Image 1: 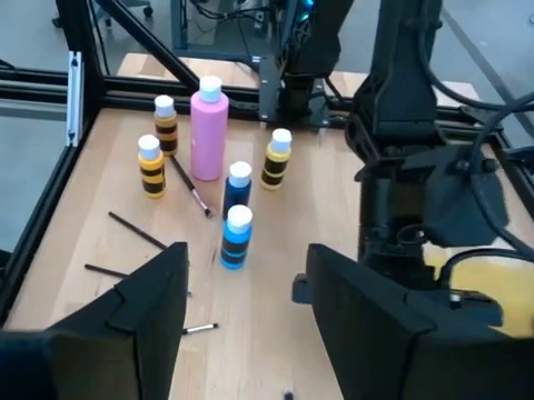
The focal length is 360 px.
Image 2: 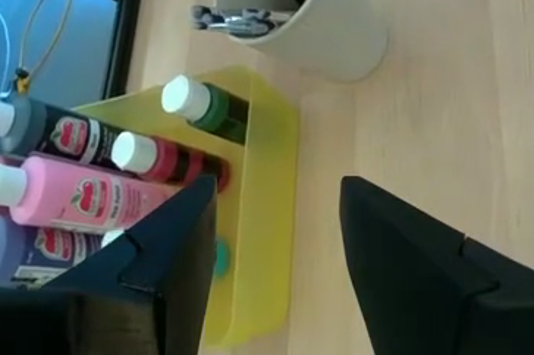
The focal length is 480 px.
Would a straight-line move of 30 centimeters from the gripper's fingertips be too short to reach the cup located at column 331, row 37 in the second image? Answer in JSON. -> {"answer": false}
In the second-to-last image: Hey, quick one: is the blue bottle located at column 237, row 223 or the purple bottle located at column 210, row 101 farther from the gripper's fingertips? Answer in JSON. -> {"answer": "purple bottle"}
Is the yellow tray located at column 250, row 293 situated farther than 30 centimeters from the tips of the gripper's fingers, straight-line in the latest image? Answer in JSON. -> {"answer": false}
